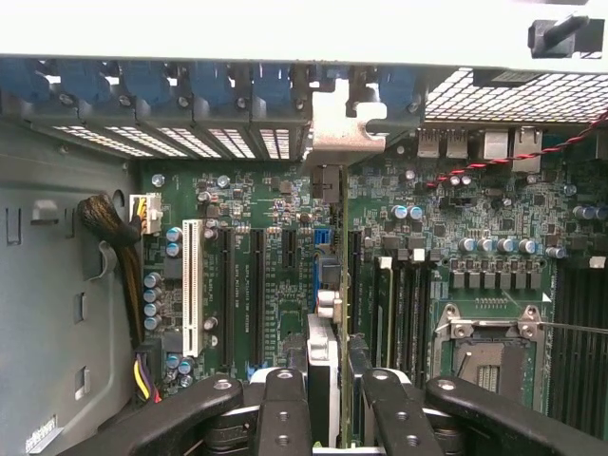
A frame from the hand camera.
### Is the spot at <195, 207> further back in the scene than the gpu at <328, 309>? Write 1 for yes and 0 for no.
1

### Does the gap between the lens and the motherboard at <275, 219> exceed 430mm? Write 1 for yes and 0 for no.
0

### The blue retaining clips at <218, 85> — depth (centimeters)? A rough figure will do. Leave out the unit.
12

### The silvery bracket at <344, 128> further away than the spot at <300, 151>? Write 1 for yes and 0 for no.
0

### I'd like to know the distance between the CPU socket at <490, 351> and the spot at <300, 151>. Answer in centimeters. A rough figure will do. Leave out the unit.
18

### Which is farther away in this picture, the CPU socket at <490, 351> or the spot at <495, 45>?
CPU socket at <490, 351>

